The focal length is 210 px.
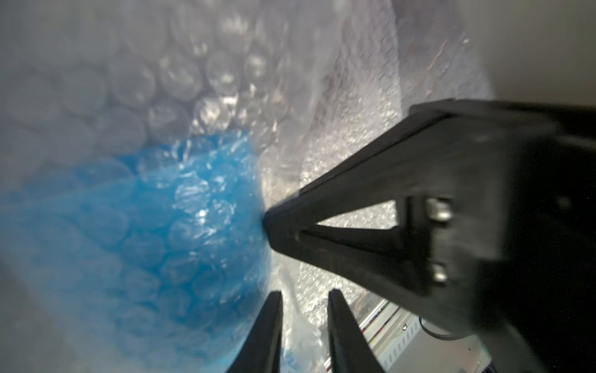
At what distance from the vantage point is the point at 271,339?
6.7 cm

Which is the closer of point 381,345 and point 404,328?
point 381,345

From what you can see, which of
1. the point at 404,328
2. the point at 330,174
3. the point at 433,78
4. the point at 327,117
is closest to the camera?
the point at 330,174

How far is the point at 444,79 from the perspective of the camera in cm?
25.3

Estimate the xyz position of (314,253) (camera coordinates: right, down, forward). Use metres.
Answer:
(0.006, 0.027, 0.086)

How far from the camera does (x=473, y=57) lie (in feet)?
0.909

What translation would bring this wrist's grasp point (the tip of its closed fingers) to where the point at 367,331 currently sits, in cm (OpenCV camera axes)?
(9.0, 13.1, 18.0)

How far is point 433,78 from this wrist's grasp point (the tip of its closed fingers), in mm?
269

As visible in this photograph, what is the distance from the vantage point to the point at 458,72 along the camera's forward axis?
26.6cm

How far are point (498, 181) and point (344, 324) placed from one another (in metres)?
0.060

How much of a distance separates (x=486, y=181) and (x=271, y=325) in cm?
7.5

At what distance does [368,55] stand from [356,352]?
0.203 metres

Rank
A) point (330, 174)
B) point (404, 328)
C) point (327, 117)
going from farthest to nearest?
point (404, 328), point (327, 117), point (330, 174)

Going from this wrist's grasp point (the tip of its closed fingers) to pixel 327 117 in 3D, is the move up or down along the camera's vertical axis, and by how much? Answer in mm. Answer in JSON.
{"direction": "up", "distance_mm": 103}

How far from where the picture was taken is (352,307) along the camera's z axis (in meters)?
0.243

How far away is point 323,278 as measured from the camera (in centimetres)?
20.7

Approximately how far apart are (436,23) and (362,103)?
0.440 feet

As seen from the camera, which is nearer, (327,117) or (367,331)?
(327,117)

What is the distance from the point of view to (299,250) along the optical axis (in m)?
0.089

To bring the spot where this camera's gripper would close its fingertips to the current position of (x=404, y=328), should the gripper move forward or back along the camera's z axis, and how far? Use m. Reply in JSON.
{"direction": "forward", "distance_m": 0.220}

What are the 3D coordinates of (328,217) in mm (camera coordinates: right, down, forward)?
(10, 11, 76)

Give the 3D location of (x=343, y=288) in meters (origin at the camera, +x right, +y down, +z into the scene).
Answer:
(0.047, 0.106, 0.227)

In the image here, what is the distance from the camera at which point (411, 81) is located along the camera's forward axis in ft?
0.730

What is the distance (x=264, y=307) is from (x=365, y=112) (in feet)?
0.575

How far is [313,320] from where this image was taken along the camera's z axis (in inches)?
8.21

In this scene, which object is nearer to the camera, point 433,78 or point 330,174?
point 330,174

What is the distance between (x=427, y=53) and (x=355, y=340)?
0.270 m
